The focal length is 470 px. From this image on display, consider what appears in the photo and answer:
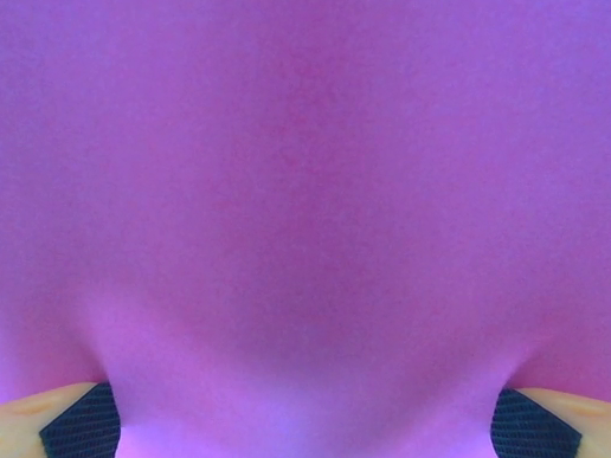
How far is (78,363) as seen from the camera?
0.086m

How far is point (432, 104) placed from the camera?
0.213ft

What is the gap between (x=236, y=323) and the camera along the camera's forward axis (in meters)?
0.081

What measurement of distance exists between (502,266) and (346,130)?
3.5cm

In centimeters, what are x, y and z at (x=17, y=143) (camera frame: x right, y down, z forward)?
(-4.3, -1.3, 6.8)

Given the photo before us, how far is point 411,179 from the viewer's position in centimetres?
7.0

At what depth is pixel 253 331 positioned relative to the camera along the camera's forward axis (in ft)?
0.269

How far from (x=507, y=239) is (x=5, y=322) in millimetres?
87

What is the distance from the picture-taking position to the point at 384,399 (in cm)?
8.9

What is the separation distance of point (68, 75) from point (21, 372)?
58mm

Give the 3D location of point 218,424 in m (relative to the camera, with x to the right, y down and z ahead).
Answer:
(-0.017, 0.039, 0.093)

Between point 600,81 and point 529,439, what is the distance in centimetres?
6.0

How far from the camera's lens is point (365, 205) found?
0.072m

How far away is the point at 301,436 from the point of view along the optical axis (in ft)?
0.307

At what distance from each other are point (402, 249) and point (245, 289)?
0.027 meters

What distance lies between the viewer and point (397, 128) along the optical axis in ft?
0.218

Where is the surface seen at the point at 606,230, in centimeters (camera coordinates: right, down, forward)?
(4.8, 0.0, 7.3)

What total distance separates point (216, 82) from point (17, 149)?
32 mm
